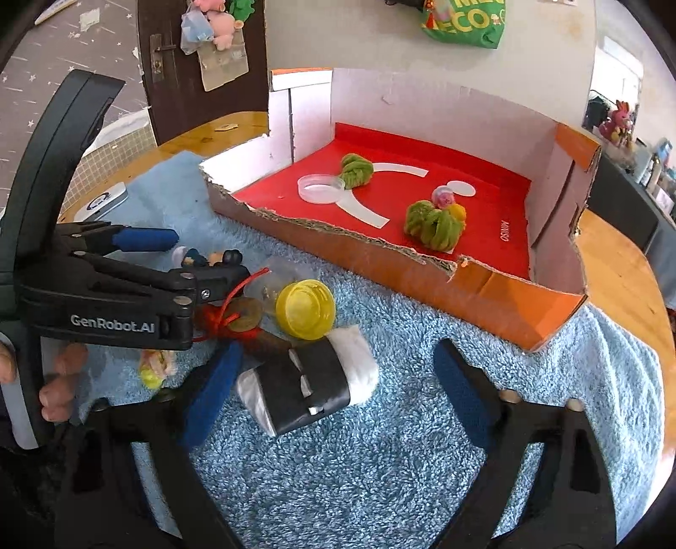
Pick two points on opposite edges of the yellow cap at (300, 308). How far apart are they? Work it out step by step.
Actual span ≈ 3.3 cm
Edges: (273, 307), (335, 311)
Apparent span = sqrt((335 - 273)^2 + (311 - 307)^2) = 62 px
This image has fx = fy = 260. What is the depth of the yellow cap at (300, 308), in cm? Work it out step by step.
Distance = focal length * actual span / apparent span = 260 * 3.3 / 62 = 13.8 cm
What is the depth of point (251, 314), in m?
0.131
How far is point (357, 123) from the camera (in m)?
0.298
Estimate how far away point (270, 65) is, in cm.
123.8
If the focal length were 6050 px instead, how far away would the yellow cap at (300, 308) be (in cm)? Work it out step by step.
Distance = focal length * actual span / apparent span = 6050 * 3.3 / 62 = 322.0 cm
